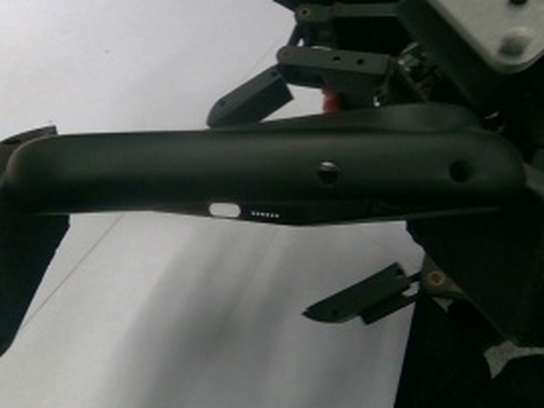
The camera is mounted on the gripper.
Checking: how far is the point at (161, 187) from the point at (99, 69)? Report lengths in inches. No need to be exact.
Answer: 12 inches
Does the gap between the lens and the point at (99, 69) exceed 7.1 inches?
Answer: yes
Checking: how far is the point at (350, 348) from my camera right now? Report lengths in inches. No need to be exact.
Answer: 11 inches
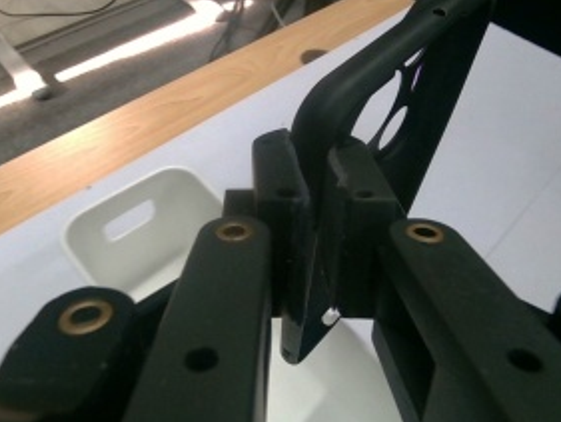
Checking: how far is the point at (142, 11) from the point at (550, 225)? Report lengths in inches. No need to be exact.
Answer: 72 inches
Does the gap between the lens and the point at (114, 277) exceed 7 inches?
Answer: yes
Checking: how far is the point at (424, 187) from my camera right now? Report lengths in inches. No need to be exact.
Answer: 17 inches
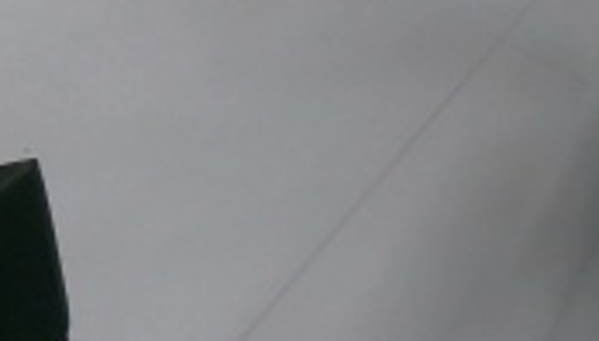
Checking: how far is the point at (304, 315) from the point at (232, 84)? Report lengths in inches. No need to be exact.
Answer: 5 inches
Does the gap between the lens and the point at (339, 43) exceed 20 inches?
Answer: no
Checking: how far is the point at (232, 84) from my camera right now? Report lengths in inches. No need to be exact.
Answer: 14 inches
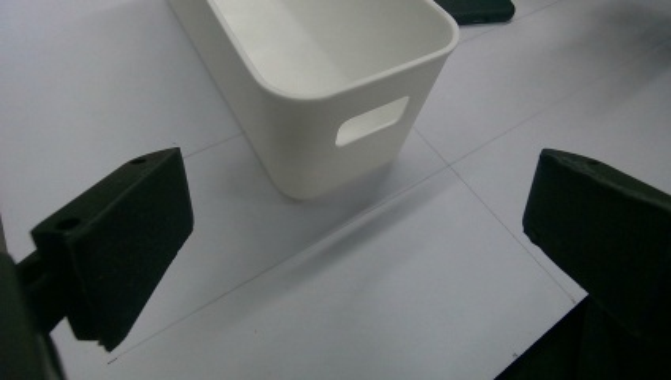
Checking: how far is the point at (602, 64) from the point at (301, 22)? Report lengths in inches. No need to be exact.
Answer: 10 inches
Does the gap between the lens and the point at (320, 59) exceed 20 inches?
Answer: no
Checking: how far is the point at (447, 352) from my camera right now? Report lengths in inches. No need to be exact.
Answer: 7 inches
